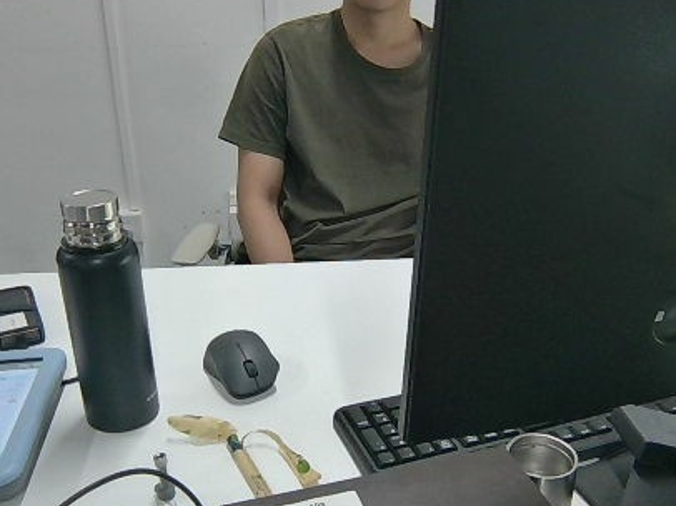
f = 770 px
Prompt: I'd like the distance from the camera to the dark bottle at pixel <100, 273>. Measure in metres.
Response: 0.665 metres

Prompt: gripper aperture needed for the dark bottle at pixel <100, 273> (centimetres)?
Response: 6.6 centimetres

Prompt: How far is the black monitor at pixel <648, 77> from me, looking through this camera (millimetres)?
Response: 419 millimetres

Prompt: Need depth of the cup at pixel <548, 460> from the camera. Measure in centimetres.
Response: 64.1 centimetres

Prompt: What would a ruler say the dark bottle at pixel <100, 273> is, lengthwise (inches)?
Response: 9.0 inches

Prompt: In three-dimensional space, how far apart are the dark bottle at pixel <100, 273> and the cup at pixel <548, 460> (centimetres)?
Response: 41.2 centimetres

